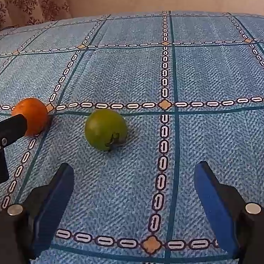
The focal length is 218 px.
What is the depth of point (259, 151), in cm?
15.9
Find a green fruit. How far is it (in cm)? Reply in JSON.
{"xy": [105, 129], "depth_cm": 17.1}
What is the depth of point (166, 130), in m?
0.193
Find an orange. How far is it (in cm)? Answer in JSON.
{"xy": [32, 115], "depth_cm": 19.3}
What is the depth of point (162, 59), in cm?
27.2
